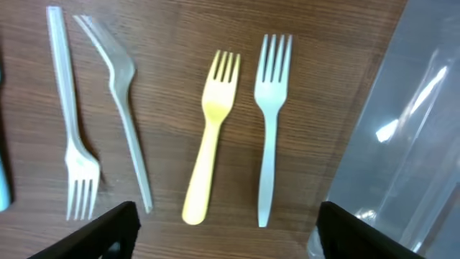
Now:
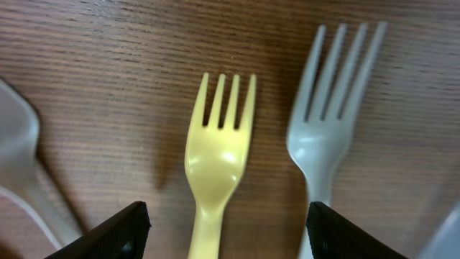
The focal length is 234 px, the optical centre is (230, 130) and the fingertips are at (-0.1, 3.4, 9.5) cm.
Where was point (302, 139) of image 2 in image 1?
[261, 93]
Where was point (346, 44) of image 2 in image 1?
[277, 45]
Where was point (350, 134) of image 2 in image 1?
[285, 92]
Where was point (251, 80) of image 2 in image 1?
[237, 56]
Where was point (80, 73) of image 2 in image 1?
[158, 48]
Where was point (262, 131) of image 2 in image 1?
[242, 87]
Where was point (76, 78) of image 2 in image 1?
[156, 50]
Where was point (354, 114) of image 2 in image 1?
[286, 80]
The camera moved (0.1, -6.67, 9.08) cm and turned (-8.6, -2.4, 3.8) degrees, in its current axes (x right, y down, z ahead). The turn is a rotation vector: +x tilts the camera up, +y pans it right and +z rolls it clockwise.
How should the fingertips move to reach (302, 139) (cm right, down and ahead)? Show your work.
Match in image 1: (261, 93)
Lens distortion: small
With the camera's turn undone = (261, 93) rotated by (8.6, 2.4, -3.8) degrees = (269, 53)
Disparity in y = 53 - 139 = -86 px
Pixels from centre = 53 - 130 = -77 px
Depth = (focal length · move down - pixels from centre · move ahead) / disparity = (234 · (-6.67) - (-77) · 9.08) / (-86) = (-1560.78 - (-699.16)) / (-86) = -861.62 / (-86) = 10.0 cm
Right of the camera = (x - centre x) · depth / focal length = (302 - 230) · 10.0 / 234 = 3.1 cm
Down from the camera = (y - centre y) · depth / focal length = (139 - 130) · 10.0 / 234 = 0.4 cm
Offset = (right, down, depth) - fingertips = (3.1, 0.4, 10.0) - (-0.1, 3.4, 9.5) = (3.2, -3.0, 0.5) cm
Would closing now pinch that exact spot? no
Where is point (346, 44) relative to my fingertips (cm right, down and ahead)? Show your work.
Match in image 1: (277, 45)
Lens distortion: small
With the camera's turn undone = (277, 45) rotated by (8.6, 2.4, -3.8) degrees = (284, -2)
Disparity in x = 284 - 346 = -62 px
Pixels from centre = 284 - 230 = 54 px
Depth = (focal length · move right - pixels from centre · move ahead) / disparity = (234 · 0.1 - 54 · 9.08) / (-62) = (23.4 - 490.32) / (-62) = -466.92 / (-62) = 7.5 cm
Right of the camera = (x - centre x) · depth / focal length = (346 - 230) · 7.5 / 234 = 3.7 cm
Down from the camera = (y - centre y) · depth / focal length = (44 - 130) · 7.5 / 234 = -2.8 cm
Offset = (right, down, depth) - fingertips = (3.7, -2.8, 7.5) - (-0.1, 3.4, 9.5) = (3.8, -6.2, -2.0) cm
Would closing now pinch that exact spot? no
